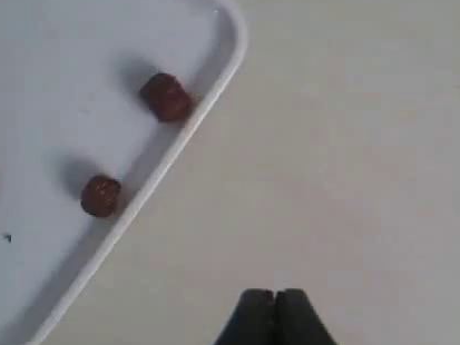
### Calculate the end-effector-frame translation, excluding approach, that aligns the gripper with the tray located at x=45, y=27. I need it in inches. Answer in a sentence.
Move 5.2 inches left and 1.6 inches up to align with the tray.

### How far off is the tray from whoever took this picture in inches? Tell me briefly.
I'd say 12.9 inches.

